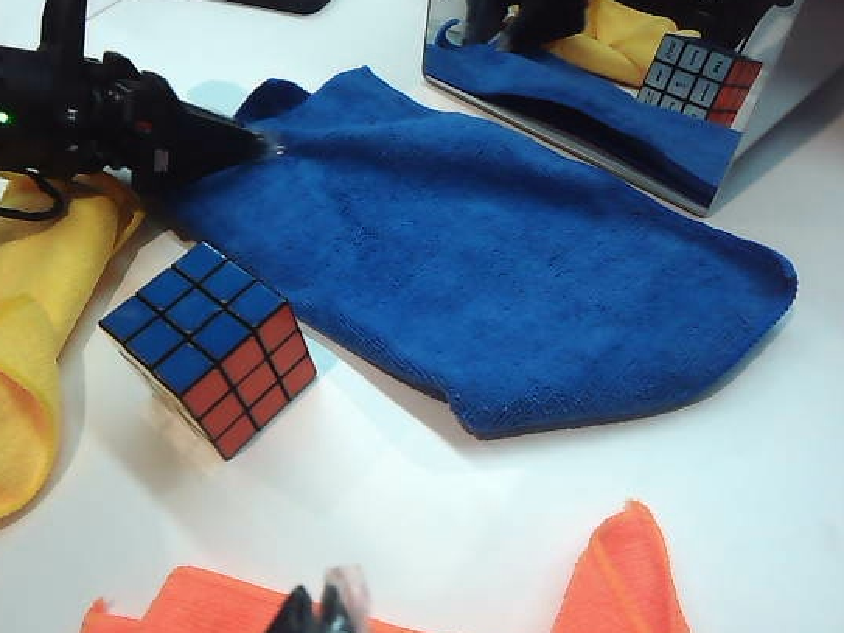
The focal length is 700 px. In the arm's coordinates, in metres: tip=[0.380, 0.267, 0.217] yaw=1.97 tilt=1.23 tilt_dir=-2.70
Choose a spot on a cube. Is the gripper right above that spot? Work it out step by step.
Cube: pixel (212, 335)
Where the gripper would land: below the image
Error right in the image ≈ -0.075 m
Error up in the image ≈ 0.138 m
Image right, in the arm's axes = (cos(yaw), sin(yaw)) = (cos(1.97), sin(1.97)) = (-0.389, 0.921)
Image up, in the arm's axes = (-sin(yaw), cos(yaw)) = (-0.921, -0.389)
Move = error right × image right + error up × image up = -0.075 × (-0.389, 0.921) + 0.138 × (-0.921, -0.389) = (-0.098, -0.123) m
New position = tip + move = (0.380, 0.267) + (-0.098, -0.123) = (0.282, 0.144) m
Length of the move = √((-0.098)² + (-0.123)²) = 0.157 m
Lined up (within 0.02 m)? 0.157 ≥ 0.02, so no
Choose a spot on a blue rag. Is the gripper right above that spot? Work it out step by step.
Blue rag: pixel (485, 265)
Where the gripper would land: below the image
Error right in the image ≈ 0.036 m
Error up in the image ≈ 0.211 m
Image right, in the arm's axes = (cos(yaw), sin(yaw)) = (cos(1.97), sin(1.97)) = (-0.389, 0.921)
Image up, in the arm's axes = (-sin(yaw), cos(yaw)) = (-0.921, -0.389)
Move = error right × image right + error up × image up = 0.036 × (-0.389, 0.921) + 0.211 × (-0.921, -0.389) = (-0.208, -0.049) m
New position = tip + move = (0.380, 0.267) + (-0.208, -0.049) = (0.172, 0.218) m
Length of the move = √((-0.208)² + (-0.049)²) = 0.214 m
Lined up (within 0.02 m)? 0.214 ≥ 0.02, so no
